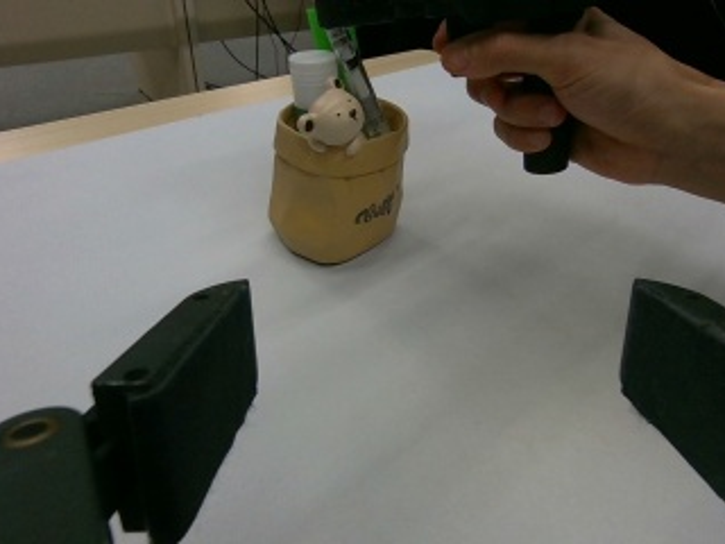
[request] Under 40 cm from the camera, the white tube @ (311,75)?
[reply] Yes
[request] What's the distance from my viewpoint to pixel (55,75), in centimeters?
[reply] Approximately 217.9 cm
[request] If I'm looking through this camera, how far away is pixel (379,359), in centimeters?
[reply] Approximately 25.0 cm
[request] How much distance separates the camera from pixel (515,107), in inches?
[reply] Approximately 9.4 in
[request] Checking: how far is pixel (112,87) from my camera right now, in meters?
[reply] Approximately 2.175 m
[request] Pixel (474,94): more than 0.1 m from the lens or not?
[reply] Yes
